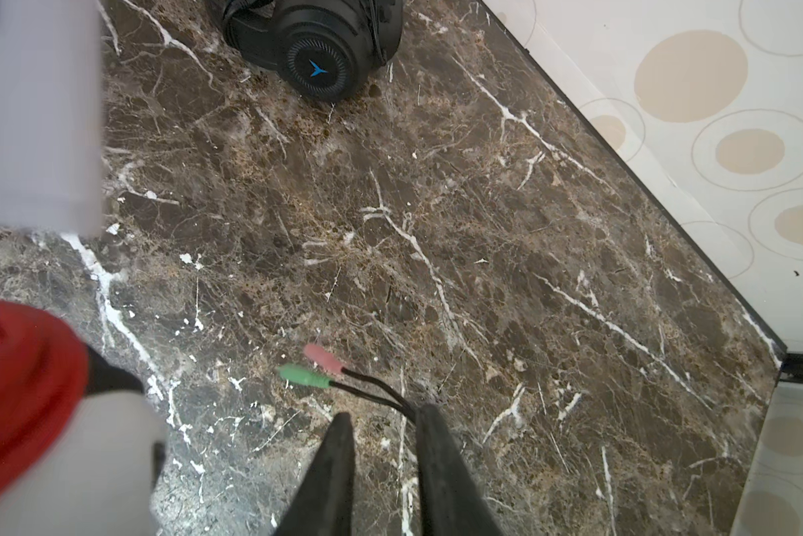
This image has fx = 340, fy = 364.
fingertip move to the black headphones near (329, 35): 46 mm to the left, 100 mm up and 272 mm forward
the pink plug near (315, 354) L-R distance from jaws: 61 mm to the left
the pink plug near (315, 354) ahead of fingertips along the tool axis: 162 mm
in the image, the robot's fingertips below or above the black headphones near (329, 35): below
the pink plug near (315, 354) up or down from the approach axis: down
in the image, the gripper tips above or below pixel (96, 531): above
